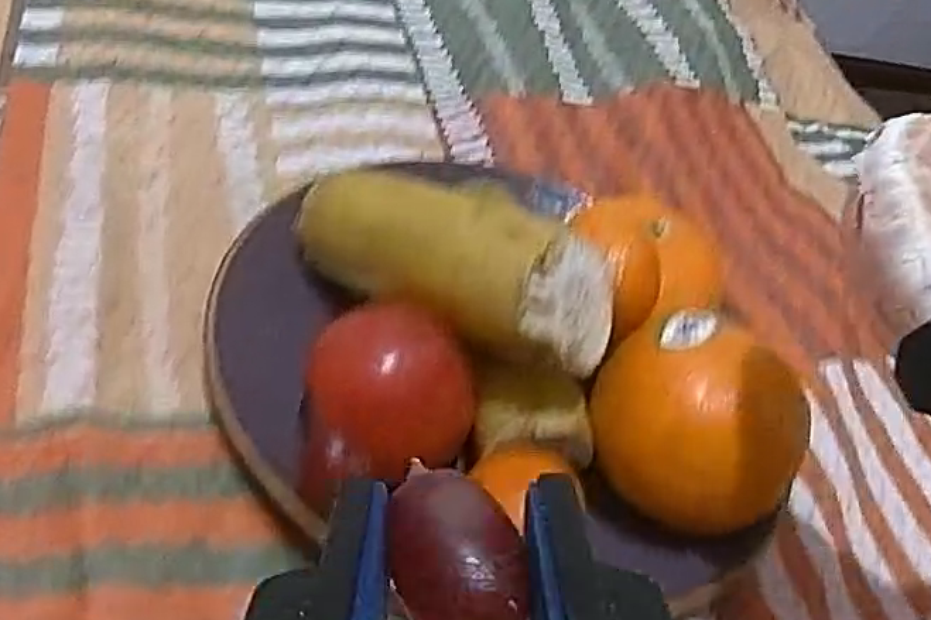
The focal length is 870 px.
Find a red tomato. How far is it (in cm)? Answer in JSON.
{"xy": [392, 379], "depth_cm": 22.2}
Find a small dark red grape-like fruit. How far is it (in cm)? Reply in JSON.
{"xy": [457, 567], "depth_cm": 11.0}
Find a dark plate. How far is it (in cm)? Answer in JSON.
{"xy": [238, 314], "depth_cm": 25.5}
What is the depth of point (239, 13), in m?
0.42
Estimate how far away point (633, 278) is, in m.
0.24
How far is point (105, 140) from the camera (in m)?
0.33
